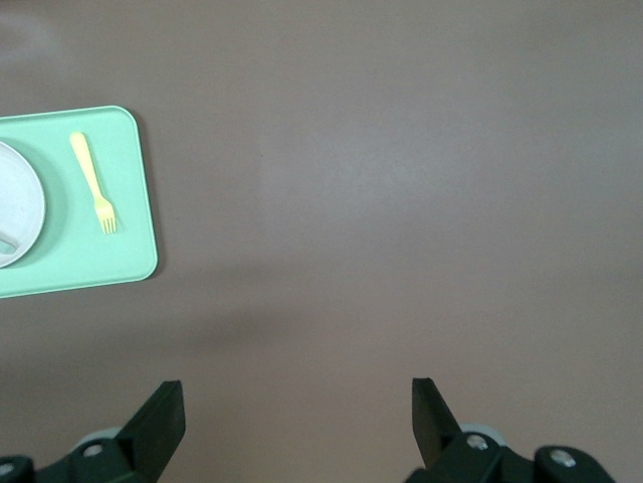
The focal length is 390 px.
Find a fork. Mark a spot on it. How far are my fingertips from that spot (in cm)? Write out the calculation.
Where the fingertips would meet: pixel (298, 384), depth ≈ 16.4 cm
Fork: pixel (94, 182), depth ≈ 58.8 cm
Ahead = object depth - fingertip depth = 58.8 - 16.4 = 42.4 cm
Right of the fingertips ≈ -33.8 cm
Down from the fingertips ≈ -15.2 cm
Straight-line distance = √(ahead² + right² + down²) = √(42.4² + (-33.8)² + (-15.2)²) = 56.3 cm
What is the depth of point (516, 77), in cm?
60.5
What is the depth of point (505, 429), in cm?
65.2
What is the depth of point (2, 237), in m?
0.59
